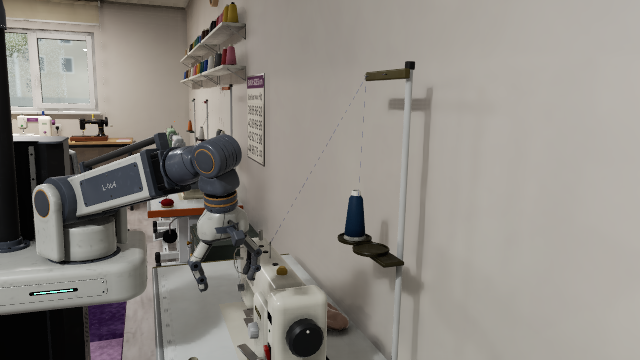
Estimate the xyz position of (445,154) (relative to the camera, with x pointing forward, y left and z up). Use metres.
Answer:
(0.960, -0.258, 0.053)

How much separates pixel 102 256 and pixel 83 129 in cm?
521.0

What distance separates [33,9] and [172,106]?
1914mm

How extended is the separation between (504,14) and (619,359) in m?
0.552

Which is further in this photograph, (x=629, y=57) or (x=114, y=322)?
(x=114, y=322)

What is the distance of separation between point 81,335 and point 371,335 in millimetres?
787

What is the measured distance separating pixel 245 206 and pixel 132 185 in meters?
2.101

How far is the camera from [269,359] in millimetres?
975

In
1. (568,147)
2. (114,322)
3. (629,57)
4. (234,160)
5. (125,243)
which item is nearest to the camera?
(629,57)

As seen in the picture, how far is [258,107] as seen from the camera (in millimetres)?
2480

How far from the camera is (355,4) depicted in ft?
4.368

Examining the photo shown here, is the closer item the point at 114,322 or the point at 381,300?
the point at 381,300

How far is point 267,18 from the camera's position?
2.259 meters

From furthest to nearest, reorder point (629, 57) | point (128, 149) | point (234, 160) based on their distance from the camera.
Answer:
1. point (128, 149)
2. point (234, 160)
3. point (629, 57)

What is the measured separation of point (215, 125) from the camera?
4.071 metres

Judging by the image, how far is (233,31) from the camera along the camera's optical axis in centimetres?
271.2

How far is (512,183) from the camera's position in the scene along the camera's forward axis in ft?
2.582

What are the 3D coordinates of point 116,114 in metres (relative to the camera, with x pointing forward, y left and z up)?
(6.087, 2.658, 0.855)

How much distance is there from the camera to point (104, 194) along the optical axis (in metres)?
0.917

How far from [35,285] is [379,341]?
2.760ft

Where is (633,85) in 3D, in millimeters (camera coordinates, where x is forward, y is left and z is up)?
(586, -394, 119)

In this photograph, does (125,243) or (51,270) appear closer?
(51,270)

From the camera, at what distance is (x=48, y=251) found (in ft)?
3.194
